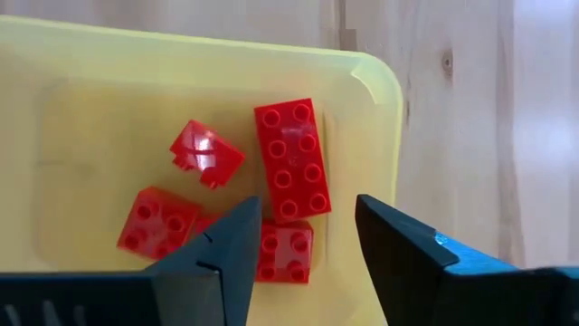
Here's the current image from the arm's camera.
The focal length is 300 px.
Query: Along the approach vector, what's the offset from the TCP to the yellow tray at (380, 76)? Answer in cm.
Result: ~2.6 cm
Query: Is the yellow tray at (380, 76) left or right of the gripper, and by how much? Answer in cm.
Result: right by 2.6 cm
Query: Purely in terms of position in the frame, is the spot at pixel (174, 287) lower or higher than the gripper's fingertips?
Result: lower
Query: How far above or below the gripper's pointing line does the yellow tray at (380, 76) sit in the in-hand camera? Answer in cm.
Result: up by 4.6 cm
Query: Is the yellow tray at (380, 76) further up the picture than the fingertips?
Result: yes
